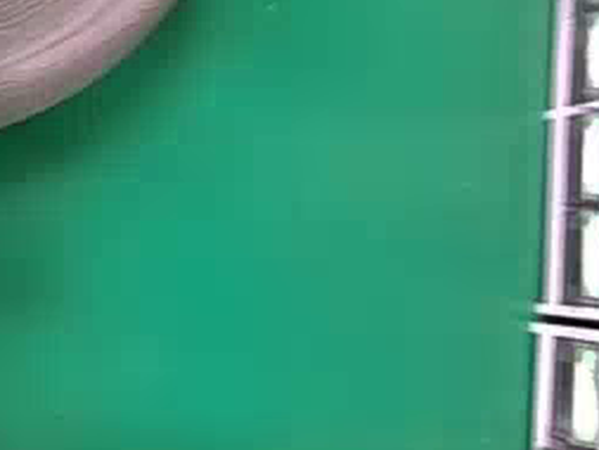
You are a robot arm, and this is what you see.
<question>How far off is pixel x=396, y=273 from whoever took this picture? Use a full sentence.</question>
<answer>From where the picture was taken, pixel x=396, y=273 is about 33 centimetres away.</answer>
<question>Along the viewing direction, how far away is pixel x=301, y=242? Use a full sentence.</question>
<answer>From the viewpoint of this photo, pixel x=301, y=242 is 29 centimetres away.</answer>
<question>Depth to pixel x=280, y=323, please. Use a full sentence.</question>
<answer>Pixel x=280, y=323 lies at roughly 28 centimetres from the camera.</answer>
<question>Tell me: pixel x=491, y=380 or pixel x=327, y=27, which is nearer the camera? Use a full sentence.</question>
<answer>Looking at pixel x=491, y=380 and pixel x=327, y=27, the camera sits closer to pixel x=327, y=27.</answer>
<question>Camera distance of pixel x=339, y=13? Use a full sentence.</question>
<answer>The distance between the lens and pixel x=339, y=13 is 31 centimetres.</answer>
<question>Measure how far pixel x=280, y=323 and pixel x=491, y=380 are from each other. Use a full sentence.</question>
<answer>The Euclidean distance from pixel x=280, y=323 to pixel x=491, y=380 measures 19 centimetres.</answer>
